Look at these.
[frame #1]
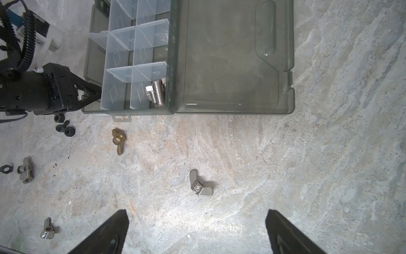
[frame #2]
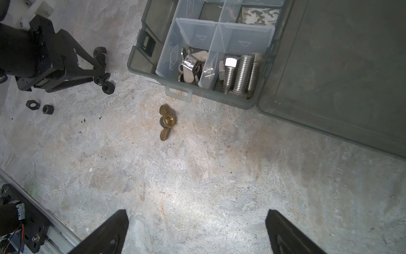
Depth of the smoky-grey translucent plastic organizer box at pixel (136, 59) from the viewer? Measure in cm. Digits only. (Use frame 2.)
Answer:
22.9
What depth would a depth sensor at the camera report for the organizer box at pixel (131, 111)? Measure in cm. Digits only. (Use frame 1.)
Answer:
26.4
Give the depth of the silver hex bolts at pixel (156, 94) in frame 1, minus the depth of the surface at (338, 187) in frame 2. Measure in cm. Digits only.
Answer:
11.8
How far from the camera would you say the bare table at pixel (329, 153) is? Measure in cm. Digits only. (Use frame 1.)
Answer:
21.5
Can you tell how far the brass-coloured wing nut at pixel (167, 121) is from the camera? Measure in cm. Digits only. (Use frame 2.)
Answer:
24.6
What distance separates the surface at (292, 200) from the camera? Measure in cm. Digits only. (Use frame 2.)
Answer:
18.5
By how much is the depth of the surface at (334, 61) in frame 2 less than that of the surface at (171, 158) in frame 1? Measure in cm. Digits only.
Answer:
10.3
